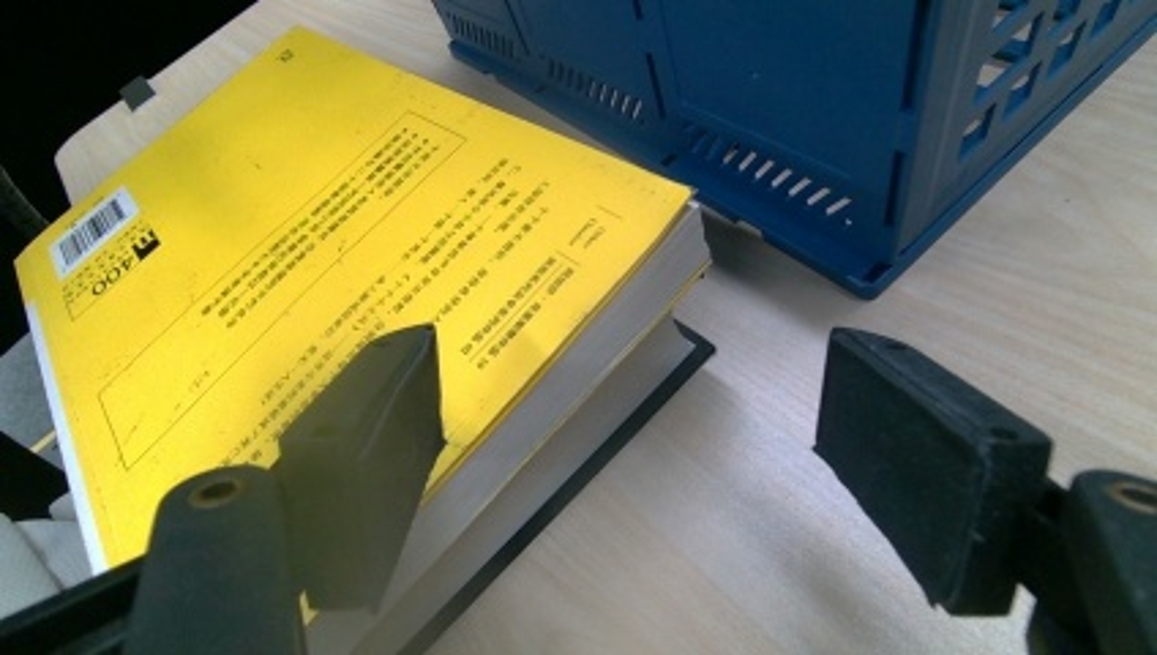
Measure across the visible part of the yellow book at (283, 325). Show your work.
Actual size ≈ 14.6 cm
Endpoints: (75, 495), (527, 126)
Apparent size = √((527 − 75)² + (495 − 126)²) = 583 px
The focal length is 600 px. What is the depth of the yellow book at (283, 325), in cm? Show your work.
Distance = focal length × actual size / apparent size = 600 × 14.6 / 583 = 15.0 cm
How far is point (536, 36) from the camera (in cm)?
22.8
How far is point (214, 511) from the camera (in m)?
0.060
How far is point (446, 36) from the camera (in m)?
0.327
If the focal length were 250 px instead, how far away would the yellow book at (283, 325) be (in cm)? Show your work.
Distance = focal length × actual size / apparent size = 250 × 14.6 / 583 = 6.3 cm
